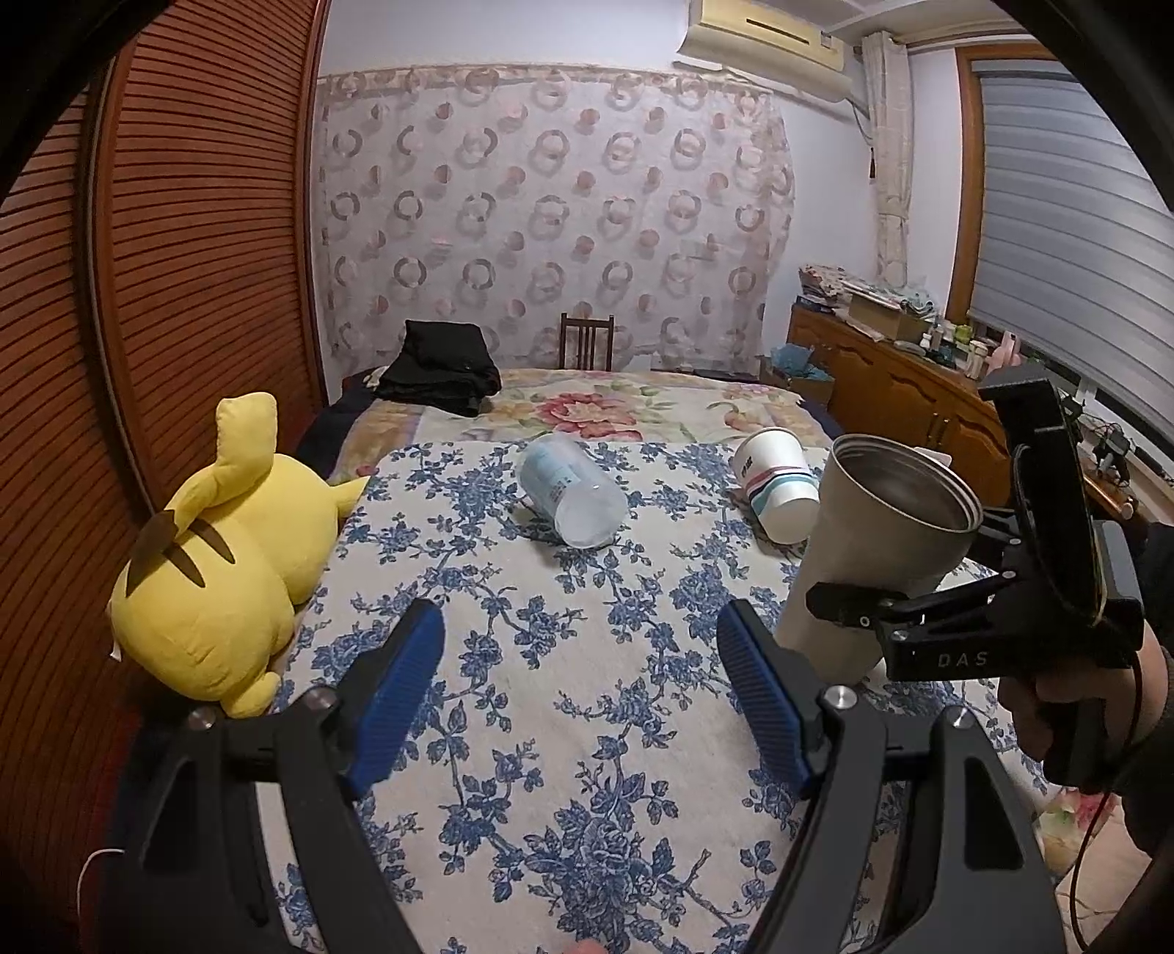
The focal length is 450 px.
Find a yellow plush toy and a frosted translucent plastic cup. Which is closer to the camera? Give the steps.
Yellow plush toy: pixel (221, 557), depth: about 40.4 cm
Frosted translucent plastic cup: pixel (569, 487), depth: about 30.7 cm
Depths: 30.7 < 40.4
Answer: frosted translucent plastic cup
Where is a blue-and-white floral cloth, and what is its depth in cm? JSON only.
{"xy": [558, 735], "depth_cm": 20.3}
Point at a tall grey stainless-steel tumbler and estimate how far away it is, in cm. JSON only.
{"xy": [872, 543], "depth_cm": 16.2}
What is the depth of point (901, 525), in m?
0.150
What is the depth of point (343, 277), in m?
1.732
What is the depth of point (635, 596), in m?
0.290
